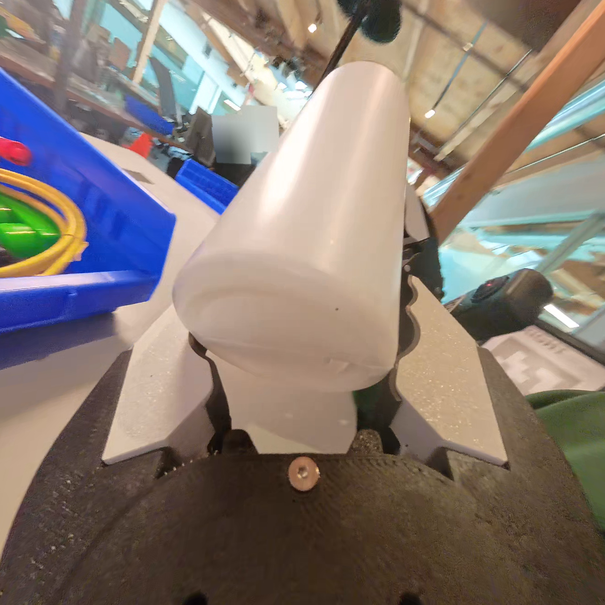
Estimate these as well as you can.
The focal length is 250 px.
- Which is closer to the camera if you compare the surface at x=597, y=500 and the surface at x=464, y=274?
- The surface at x=597, y=500
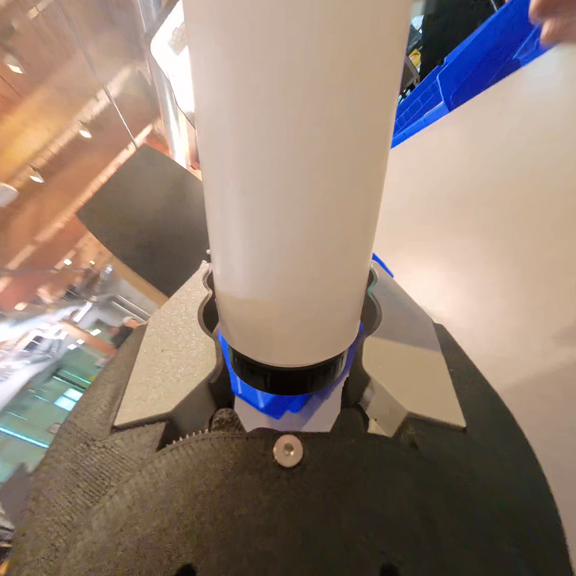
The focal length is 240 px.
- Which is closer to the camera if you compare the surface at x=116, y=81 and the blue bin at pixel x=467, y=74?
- The blue bin at pixel x=467, y=74
